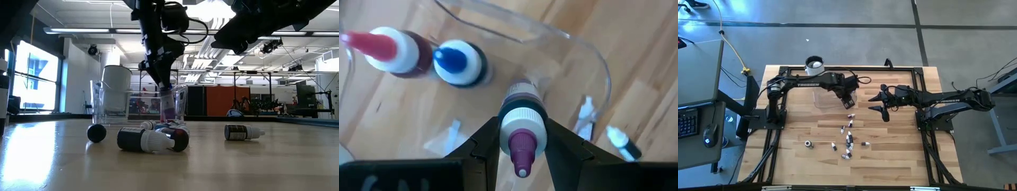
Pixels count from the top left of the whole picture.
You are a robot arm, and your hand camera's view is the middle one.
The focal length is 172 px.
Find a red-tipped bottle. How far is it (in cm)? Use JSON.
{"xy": [391, 48], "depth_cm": 10.9}
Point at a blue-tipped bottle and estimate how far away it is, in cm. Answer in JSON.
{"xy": [458, 63], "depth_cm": 11.0}
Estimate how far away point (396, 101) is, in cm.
21.9
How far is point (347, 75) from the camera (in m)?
0.218
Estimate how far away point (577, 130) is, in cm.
22.2
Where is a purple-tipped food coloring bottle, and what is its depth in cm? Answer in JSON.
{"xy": [522, 127], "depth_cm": 9.5}
